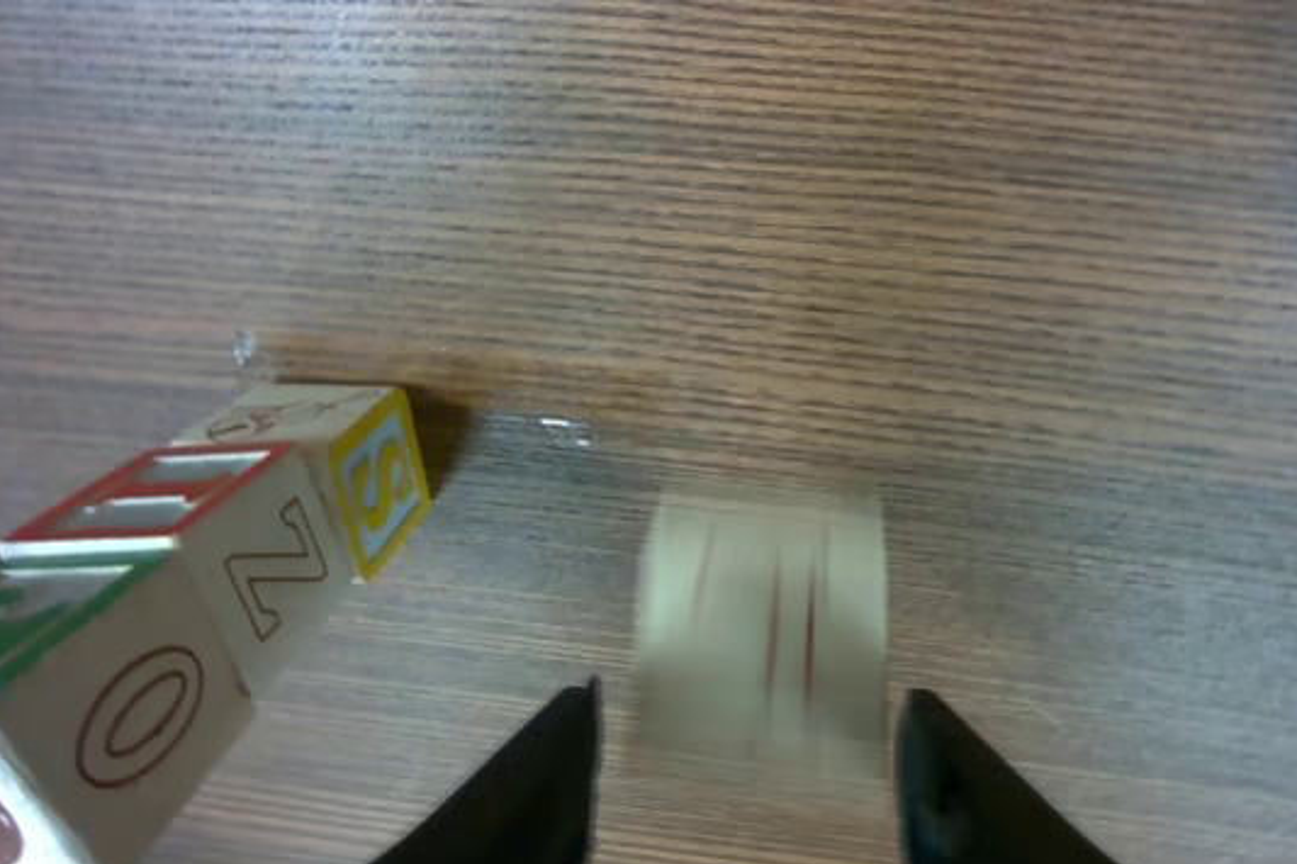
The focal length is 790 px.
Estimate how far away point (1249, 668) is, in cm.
17.6
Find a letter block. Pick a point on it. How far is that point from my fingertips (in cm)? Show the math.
Where the fingertips would meet: at (747, 725), depth ≈ 9.5 cm
Letter block: at (349, 427), depth ≈ 14.4 cm
Forward = object depth - fingertip depth = 14.4 - 9.5 = 4.9 cm
Right of the fingertips ≈ -7.3 cm
Down from the fingertips ≈ -3.6 cm
Total distance = √(forward² + right² + down²) = √(4.9² + (-7.3)² + (-3.6)²) = 9.5 cm
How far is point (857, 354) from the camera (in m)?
0.151
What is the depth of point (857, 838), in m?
0.211
